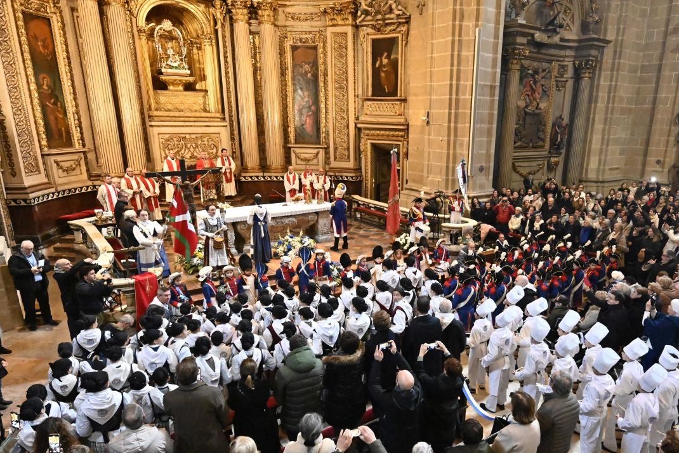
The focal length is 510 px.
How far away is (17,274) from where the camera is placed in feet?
27.2

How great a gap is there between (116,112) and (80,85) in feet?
3.40

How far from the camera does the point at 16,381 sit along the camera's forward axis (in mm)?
7071

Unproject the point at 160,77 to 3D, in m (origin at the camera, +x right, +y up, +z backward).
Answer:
(-5.11, 4.30, -16.14)

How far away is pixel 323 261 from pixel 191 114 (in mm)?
9030

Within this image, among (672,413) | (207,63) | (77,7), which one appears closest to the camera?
(672,413)

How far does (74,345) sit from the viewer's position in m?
6.43

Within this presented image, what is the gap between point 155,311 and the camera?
6.12m

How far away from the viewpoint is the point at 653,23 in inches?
644

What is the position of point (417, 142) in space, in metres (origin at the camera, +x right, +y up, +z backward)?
(2.40, 2.42, -14.92)

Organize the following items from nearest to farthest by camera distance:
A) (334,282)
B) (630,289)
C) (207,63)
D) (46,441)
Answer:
(46,441) → (630,289) → (334,282) → (207,63)

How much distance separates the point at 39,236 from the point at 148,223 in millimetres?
3990

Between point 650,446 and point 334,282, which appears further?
point 334,282

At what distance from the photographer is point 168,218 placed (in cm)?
1259

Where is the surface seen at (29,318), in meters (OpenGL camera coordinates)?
(-4.81, -1.51, -8.62)

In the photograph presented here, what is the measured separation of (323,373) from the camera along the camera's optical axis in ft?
15.5

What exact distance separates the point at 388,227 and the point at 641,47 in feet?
36.2

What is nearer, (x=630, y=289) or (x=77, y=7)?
(x=630, y=289)

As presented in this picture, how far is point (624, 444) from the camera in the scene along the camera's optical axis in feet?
15.1

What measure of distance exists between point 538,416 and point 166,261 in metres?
8.08

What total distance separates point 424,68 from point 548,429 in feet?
39.7

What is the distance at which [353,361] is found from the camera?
15.1ft

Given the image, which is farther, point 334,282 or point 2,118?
point 2,118
